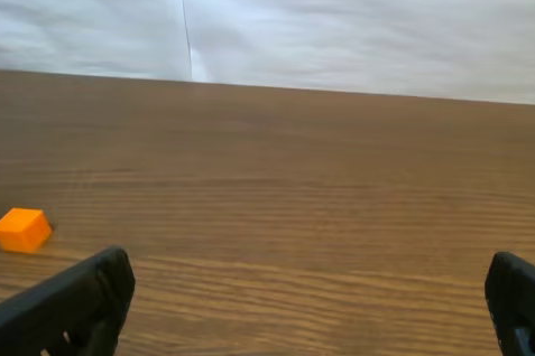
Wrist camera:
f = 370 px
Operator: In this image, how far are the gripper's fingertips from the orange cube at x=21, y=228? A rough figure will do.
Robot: Something like 32 centimetres.
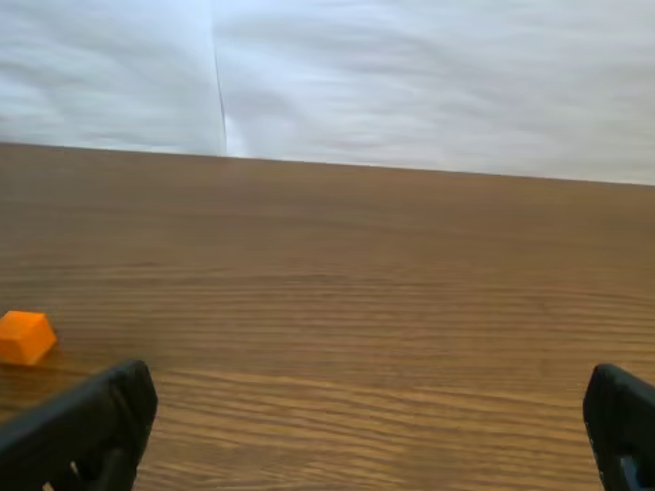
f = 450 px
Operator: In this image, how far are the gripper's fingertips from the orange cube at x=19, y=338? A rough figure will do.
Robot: Something like 32 centimetres.
